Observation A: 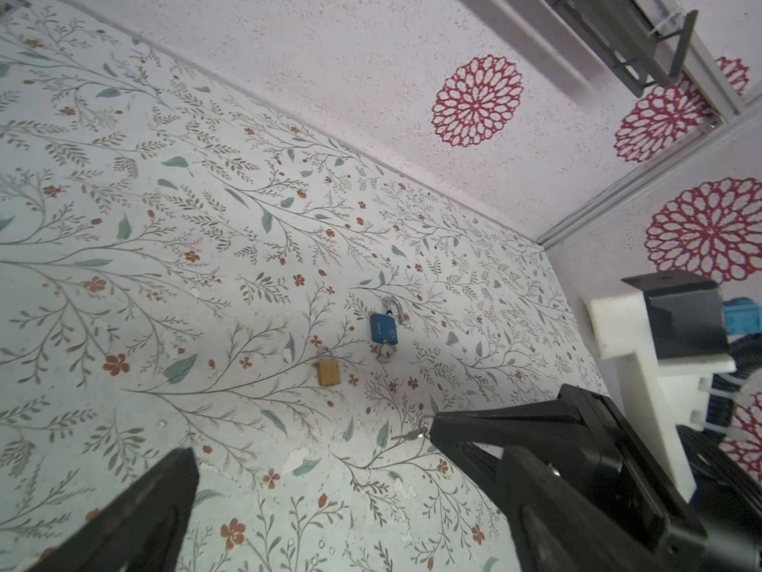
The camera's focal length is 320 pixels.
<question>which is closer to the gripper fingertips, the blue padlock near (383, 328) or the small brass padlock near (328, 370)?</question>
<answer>The small brass padlock</answer>
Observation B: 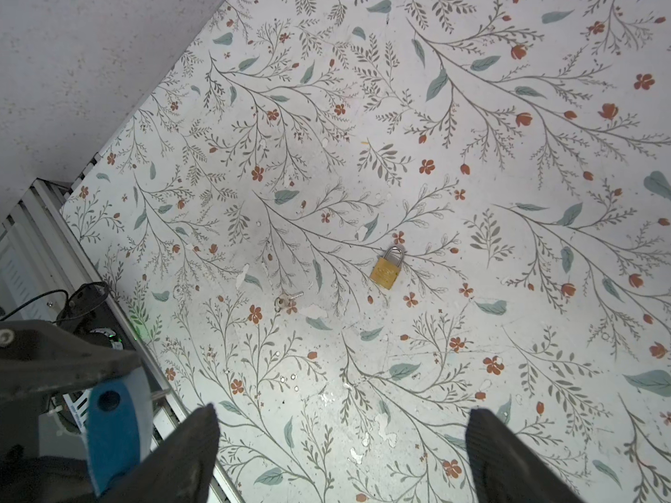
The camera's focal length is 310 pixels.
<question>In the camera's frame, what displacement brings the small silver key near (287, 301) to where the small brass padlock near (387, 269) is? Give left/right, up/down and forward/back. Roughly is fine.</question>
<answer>11 centimeters to the right, 4 centimeters up, 3 centimeters back</answer>
